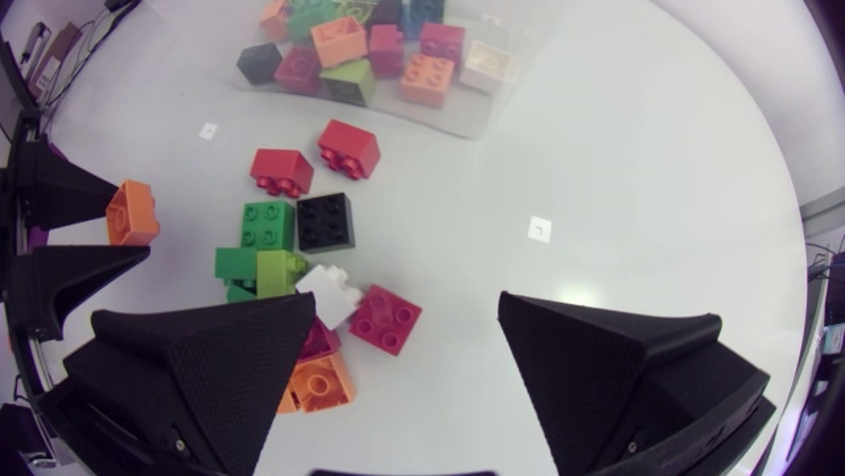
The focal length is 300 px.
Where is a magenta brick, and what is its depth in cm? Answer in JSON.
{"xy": [384, 319], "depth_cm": 15.9}
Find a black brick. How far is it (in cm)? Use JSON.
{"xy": [325, 221], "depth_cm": 17.4}
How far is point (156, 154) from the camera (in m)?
0.21
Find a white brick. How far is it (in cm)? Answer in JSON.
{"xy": [328, 294], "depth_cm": 15.2}
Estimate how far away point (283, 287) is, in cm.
15.4
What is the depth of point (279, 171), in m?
0.17
